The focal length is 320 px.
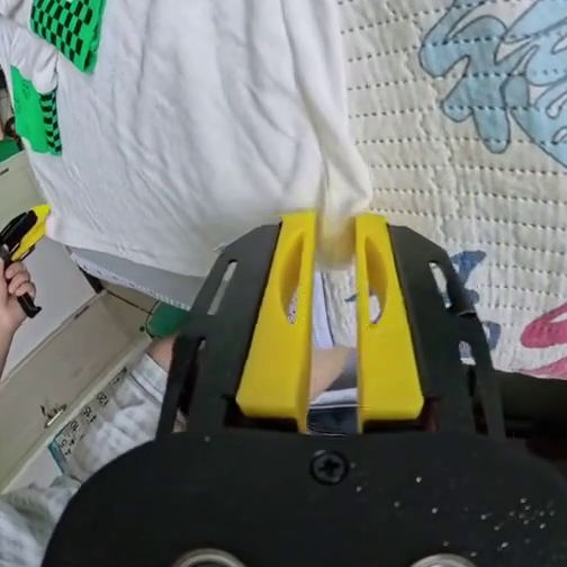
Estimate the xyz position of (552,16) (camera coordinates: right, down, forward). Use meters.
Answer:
(0.104, -0.103, 0.063)

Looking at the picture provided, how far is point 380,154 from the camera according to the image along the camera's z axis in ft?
0.523

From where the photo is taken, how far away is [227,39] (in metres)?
0.157

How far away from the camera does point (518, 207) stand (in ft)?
0.421

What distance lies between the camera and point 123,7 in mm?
177

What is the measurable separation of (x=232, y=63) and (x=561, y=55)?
181 mm

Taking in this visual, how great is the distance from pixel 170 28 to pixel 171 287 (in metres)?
0.290

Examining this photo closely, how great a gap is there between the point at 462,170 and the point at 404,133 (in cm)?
3.7

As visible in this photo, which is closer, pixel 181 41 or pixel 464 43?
pixel 464 43

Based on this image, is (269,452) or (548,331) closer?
(269,452)

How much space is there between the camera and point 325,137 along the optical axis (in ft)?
0.547

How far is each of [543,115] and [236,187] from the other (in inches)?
7.75

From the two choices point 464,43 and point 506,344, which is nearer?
point 464,43

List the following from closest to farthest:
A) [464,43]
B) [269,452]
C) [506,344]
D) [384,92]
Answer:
1. [269,452]
2. [464,43]
3. [384,92]
4. [506,344]

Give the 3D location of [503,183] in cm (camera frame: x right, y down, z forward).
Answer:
(10.8, -4.6, 12.6)

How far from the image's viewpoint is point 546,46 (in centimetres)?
7.3

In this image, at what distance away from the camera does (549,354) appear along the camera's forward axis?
0.177 metres

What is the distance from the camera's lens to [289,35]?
0.137m

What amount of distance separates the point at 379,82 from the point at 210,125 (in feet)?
0.399

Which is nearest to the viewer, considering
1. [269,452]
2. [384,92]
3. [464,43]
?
[269,452]

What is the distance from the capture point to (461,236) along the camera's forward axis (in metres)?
0.161

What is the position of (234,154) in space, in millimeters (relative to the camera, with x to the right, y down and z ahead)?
(-36, -87, 207)

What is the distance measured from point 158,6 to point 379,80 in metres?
0.171
